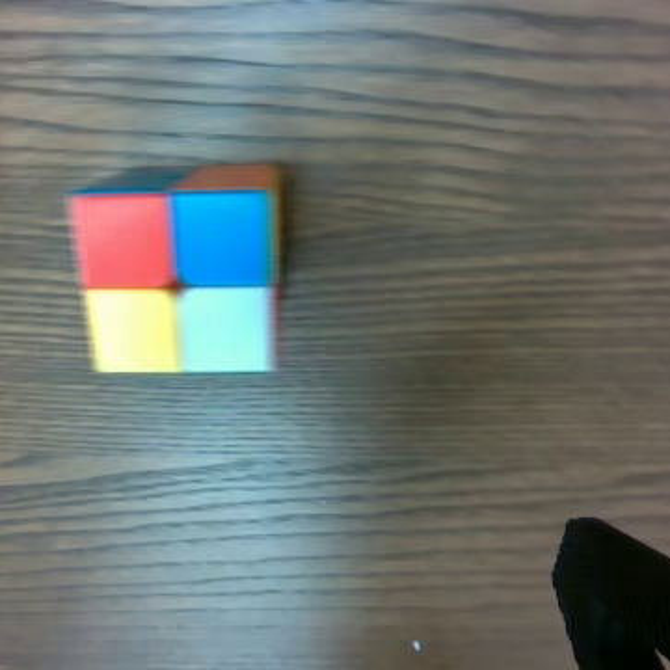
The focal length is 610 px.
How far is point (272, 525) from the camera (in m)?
0.244
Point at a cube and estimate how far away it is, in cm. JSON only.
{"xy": [226, 315], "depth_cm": 15.8}
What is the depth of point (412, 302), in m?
0.206
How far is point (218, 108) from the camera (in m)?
0.187
